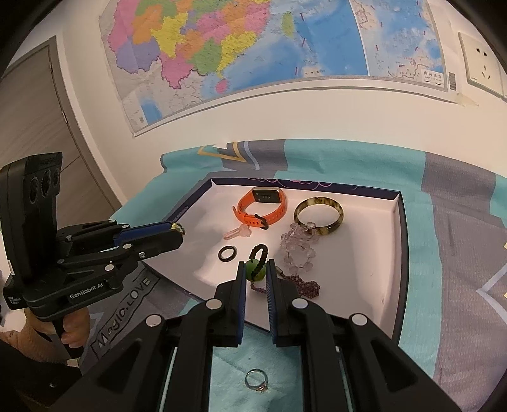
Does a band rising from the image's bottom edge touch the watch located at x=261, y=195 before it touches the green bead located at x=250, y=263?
no

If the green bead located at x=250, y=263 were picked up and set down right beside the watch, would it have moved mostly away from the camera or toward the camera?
away from the camera

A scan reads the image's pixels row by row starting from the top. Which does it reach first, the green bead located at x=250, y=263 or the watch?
the watch

